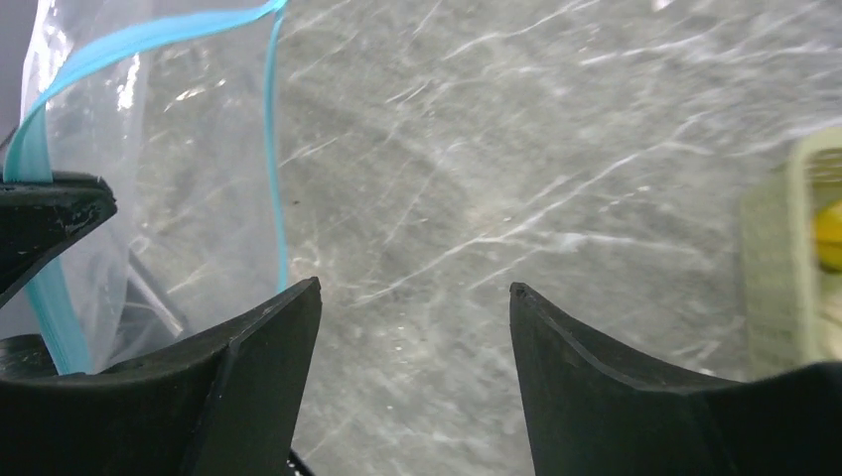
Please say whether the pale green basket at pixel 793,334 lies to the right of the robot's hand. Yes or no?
yes
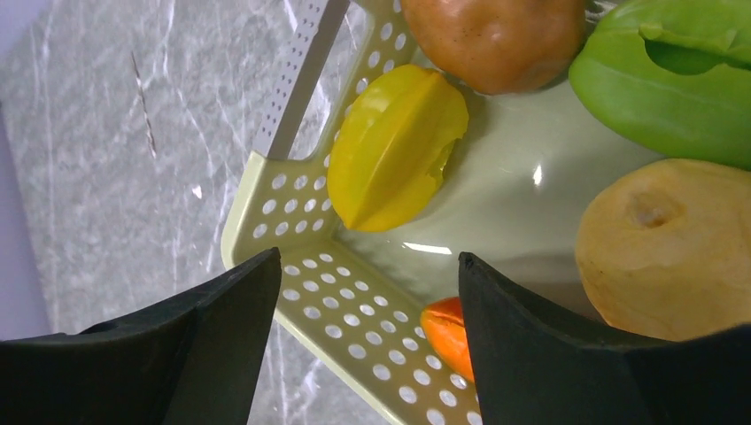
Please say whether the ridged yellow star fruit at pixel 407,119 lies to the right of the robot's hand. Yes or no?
yes
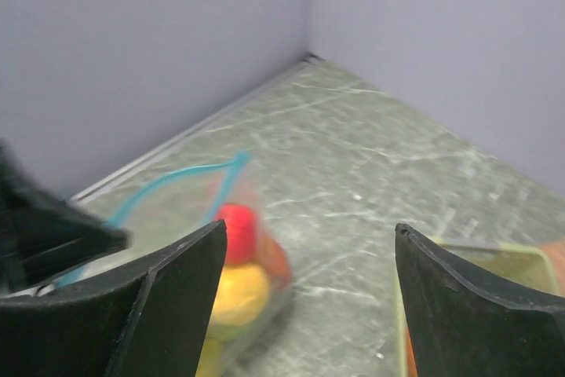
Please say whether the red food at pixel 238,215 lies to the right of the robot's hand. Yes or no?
no
